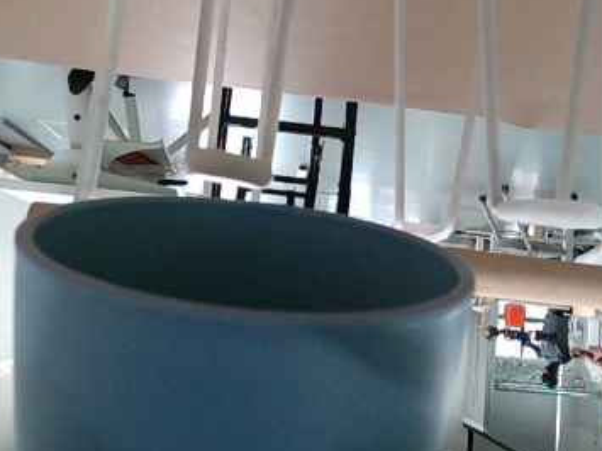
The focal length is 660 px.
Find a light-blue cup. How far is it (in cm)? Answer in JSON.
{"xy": [234, 368], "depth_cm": 7.7}
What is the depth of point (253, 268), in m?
0.142
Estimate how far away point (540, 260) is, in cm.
19.4
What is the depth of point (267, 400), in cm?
7.8
